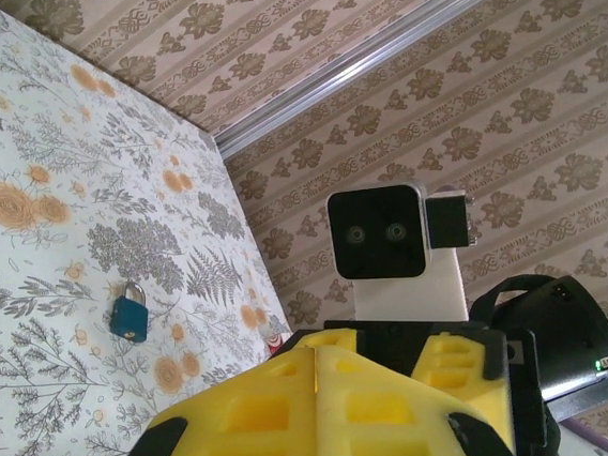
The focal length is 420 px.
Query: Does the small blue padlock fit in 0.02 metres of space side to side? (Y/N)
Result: N
